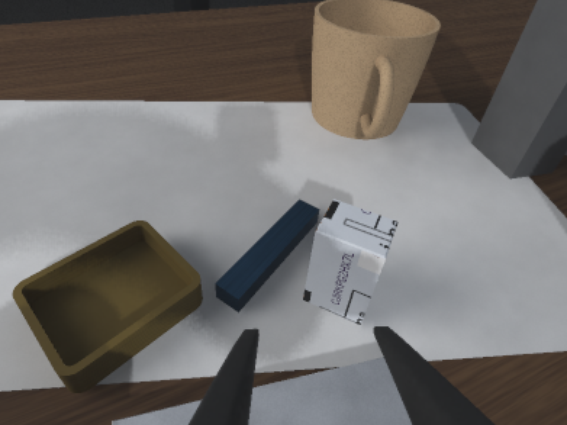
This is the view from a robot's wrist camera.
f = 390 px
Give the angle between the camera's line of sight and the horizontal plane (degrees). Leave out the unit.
45
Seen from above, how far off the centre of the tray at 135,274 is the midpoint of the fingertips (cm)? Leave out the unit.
10.4
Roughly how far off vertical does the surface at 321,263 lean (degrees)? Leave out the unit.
0
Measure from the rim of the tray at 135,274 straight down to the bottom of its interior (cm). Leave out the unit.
1.4
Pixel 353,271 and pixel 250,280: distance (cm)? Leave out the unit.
5.7
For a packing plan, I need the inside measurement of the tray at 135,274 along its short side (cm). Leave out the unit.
5.4
